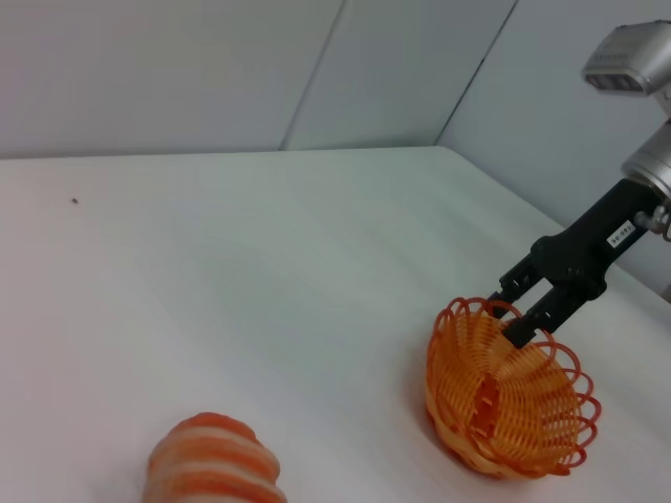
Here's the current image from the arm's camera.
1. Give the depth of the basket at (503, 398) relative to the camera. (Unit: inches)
About 18.4 inches from the camera.
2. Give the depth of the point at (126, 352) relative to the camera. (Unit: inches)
About 14.7 inches from the camera.
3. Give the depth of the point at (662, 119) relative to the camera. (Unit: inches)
About 32.7 inches from the camera.
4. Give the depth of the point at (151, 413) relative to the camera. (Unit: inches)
About 13.6 inches from the camera.
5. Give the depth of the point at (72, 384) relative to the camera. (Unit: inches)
About 13.4 inches from the camera.
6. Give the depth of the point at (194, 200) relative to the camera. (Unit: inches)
About 21.5 inches from the camera.
